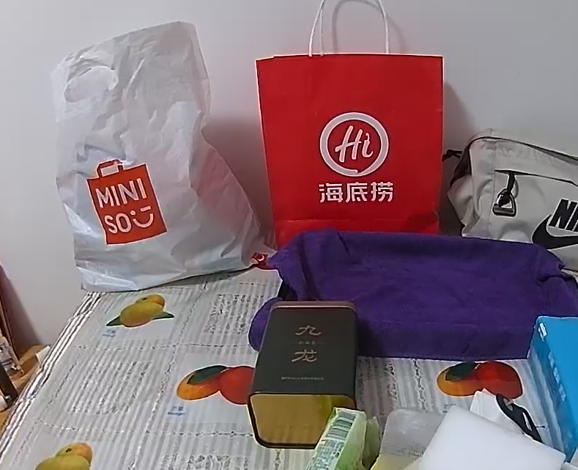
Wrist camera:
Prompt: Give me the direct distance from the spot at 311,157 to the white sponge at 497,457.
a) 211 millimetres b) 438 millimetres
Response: b

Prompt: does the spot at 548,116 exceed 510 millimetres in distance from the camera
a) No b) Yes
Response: b

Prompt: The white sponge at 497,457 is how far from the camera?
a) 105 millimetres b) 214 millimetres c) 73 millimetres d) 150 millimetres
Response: b

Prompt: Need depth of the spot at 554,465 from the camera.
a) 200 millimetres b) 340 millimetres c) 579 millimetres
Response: a

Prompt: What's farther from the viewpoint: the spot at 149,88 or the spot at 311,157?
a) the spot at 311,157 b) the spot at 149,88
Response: a

